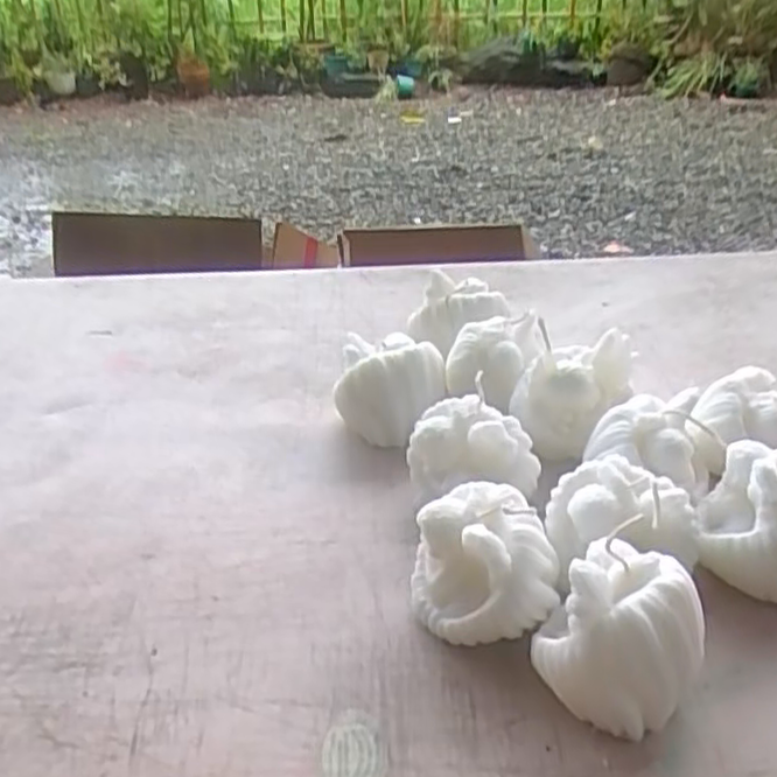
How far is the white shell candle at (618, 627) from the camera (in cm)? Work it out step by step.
Opposite edges: (667, 554), (580, 719)
Real size ≈ 7.5 cm
Size in the image = √((667 − 580)² + (719 − 554)²) = 187 px
Focal length ≈ 810 px
Depth = focal length × real size ÷ size in the image = 810 × 7.5 ÷ 187 = 32.5 cm
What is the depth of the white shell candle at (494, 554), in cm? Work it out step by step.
Opposite edges: (485, 481), (485, 644)
Real size ≈ 7.3 cm
Size in the image = 644 − 481 = 163 px
Depth = focal length × real size ÷ size in the image = 810 × 7.3 ÷ 163 = 36.3 cm
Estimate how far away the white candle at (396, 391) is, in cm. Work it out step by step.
Opposite edges: (429, 342), (357, 434)
Real size ≈ 7.3 cm
Size in the image = √((429 − 357)² + (434 − 342)²) = 117 px
Depth = focal length × real size ÷ size in the image = 810 × 7.3 ÷ 117 = 50.5 cm
